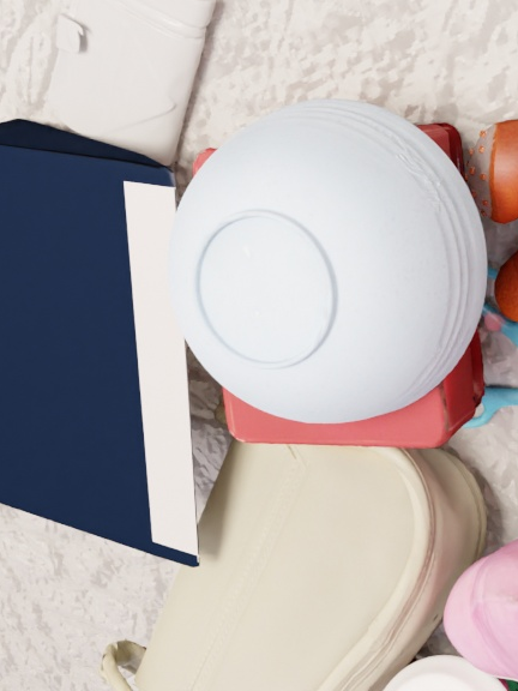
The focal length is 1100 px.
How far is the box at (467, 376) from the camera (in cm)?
56.3
